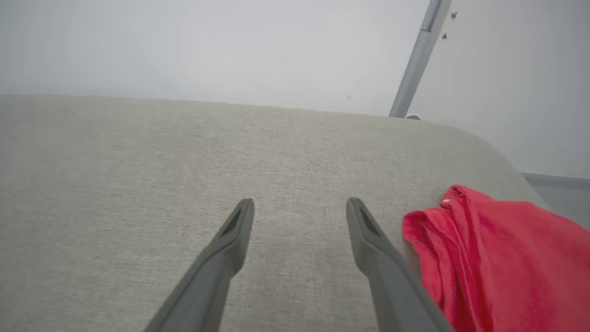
Query: How far is the spot at pixel x=209, y=251 from where the picture was taken?
Result: 76 mm.
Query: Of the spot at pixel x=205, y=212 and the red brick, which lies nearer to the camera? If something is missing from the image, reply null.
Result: null
Query: Which is farther from the spot the photo was taken from, the grey metal post or the spot at pixel x=106, y=104? If something is missing from the image, reply null.
Result: The grey metal post.
Query: Need depth of the garment at x=502, y=258 from the camera. If something is missing from the image, reply null.
Result: 149 mm.
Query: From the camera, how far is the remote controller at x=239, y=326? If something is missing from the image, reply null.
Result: null
